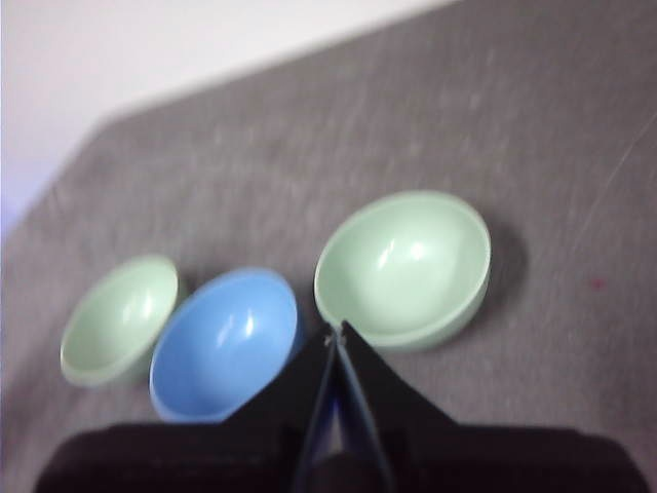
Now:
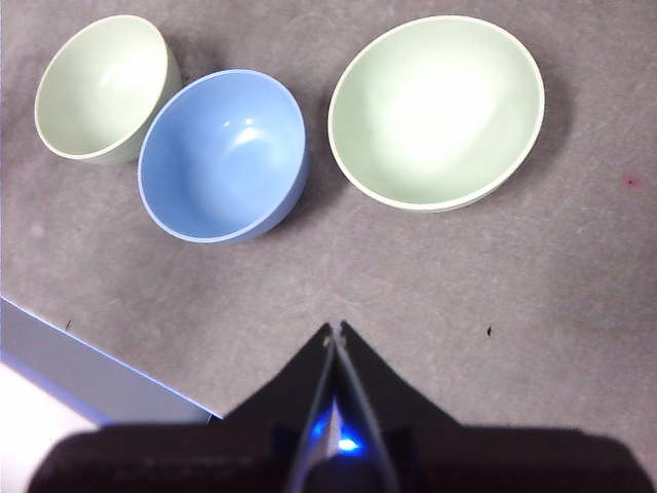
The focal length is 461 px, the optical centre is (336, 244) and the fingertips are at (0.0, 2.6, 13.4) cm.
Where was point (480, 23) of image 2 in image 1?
[425, 197]
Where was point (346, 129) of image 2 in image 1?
[331, 294]
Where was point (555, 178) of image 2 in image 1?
[530, 298]
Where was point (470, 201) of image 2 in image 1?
[453, 324]
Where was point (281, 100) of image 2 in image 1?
[277, 291]
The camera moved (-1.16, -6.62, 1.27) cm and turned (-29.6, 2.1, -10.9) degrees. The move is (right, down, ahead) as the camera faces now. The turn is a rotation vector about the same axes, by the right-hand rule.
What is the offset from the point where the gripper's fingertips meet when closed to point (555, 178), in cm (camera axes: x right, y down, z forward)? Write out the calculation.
Same point in image 1: (530, 298)
Lens distortion: small
Corrected for the turn = (530, 298) rotated by (29.6, -2.1, 10.9) degrees = (530, 89)
Shift in y = 89 - 178 = -89 px
Pixels from centre = 89 - 244 = -155 px
Depth = (focal length * move down - pixels from centre * move ahead) / shift = (461 * (-6.62) - (-155) * 1.27) / (-89) = (-3051.82 - (-196.85)) / (-89) = -2854.97 / (-89) = 32.1 cm
Right of the camera = (x - centre x) * depth / focal length = (555 - 336) * 32.1 / 461 = 15.2 cm
Down from the camera = (y - centre y) * depth / focal length = (178 - 244) * 32.1 / 461 = -4.6 cm
From the fingertips = (right, down, depth) - fingertips = (15.2, -4.6, 32.1) - (0.0, 2.6, 13.4) = (15.2, -7.2, 18.7) cm
Would the fingertips close on that exact spot? no
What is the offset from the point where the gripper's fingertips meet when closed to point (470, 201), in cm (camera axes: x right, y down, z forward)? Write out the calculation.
Same point in image 1: (453, 324)
Lens distortion: small
Corrected for the turn = (453, 324) rotated by (29.6, -2.1, 10.9) degrees = (444, 101)
Shift in y = 101 - 201 = -100 px
Pixels from centre = 101 - 244 = -143 px
Depth = (focal length * move down - pixels from centre * move ahead) / shift = (461 * (-6.62) - (-143) * 1.27) / (-100) = (-3051.82 - (-181.61)) / (-100) = -2870.21 / (-100) = 28.7 cm
Right of the camera = (x - centre x) * depth / focal length = (470 - 336) * 28.7 / 461 = 8.3 cm
Down from the camera = (y - centre y) * depth / focal length = (201 - 244) * 28.7 / 461 = -2.7 cm
From the fingertips = (right, down, depth) - fingertips = (8.3, -2.7, 28.7) - (0.0, 2.6, 13.4) = (8.3, -5.3, 15.3) cm
Would the fingertips close on that exact spot? no
